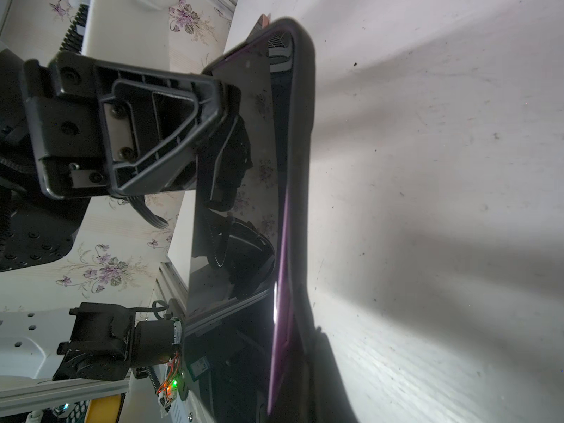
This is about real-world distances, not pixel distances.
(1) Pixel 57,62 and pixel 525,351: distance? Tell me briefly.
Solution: Between pixel 57,62 and pixel 525,351, the distance is 0.257 m.
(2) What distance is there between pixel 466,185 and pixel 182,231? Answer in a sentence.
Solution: The real-world distance between pixel 466,185 and pixel 182,231 is approximately 0.594 m.
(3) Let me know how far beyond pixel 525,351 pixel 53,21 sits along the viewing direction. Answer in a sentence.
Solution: Subtracting the depth of pixel 525,351 from that of pixel 53,21 gives 0.464 m.
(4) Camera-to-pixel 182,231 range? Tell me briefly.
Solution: In camera coordinates, pixel 182,231 has a depth of 0.605 m.
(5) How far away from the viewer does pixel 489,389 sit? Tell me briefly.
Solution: Along the camera's viewing axis, pixel 489,389 is 0.100 m out.
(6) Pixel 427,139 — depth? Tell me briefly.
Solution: Pixel 427,139 sits 0.147 m from the camera.
